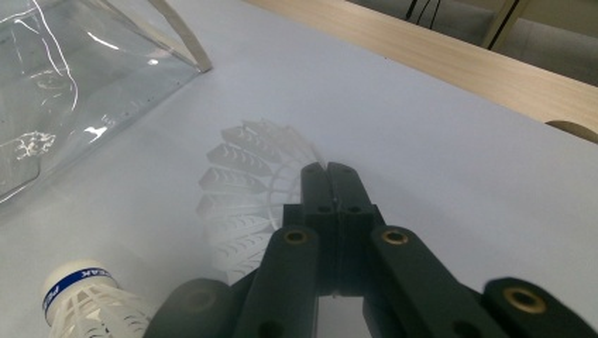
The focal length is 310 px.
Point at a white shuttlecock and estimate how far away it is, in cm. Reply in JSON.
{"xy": [90, 309], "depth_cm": 11.7}
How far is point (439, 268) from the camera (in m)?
0.060
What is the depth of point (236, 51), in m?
0.259
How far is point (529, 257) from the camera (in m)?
0.159
